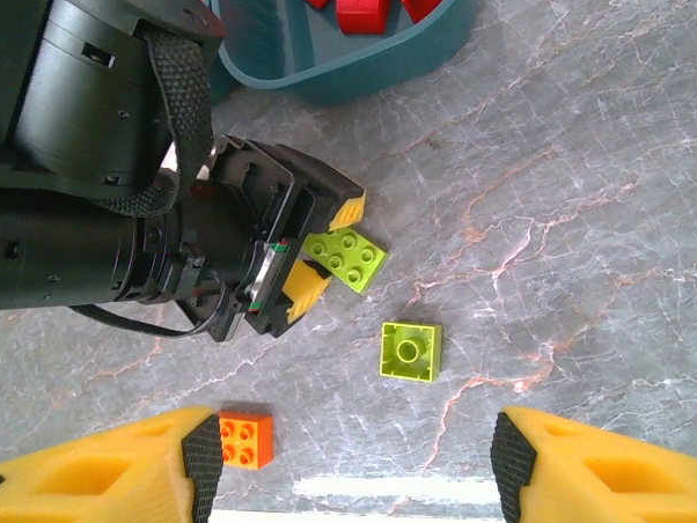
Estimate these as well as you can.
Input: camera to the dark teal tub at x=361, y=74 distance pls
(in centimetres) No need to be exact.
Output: 26 centimetres.
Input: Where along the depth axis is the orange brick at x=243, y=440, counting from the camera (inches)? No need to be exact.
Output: I'd say 12 inches.
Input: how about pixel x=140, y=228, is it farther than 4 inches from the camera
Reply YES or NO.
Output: YES.
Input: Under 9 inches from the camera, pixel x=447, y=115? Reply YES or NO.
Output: NO.
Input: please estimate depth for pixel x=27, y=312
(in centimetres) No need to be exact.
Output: About 45 centimetres from the camera.
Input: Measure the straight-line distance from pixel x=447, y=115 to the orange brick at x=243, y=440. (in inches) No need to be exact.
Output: Close to 10 inches.
